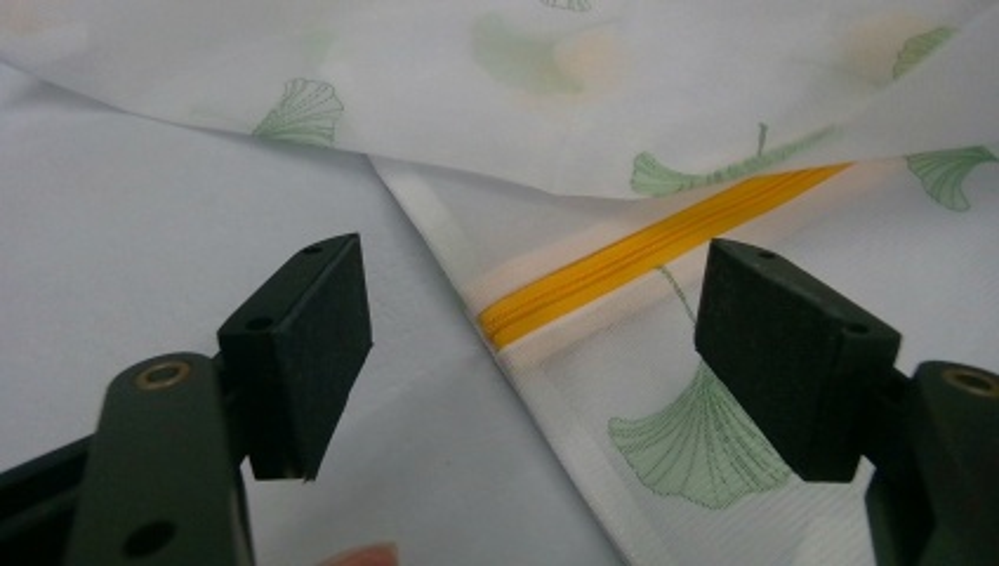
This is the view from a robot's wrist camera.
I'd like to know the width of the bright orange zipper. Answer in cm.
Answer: 1.3 centimetres.
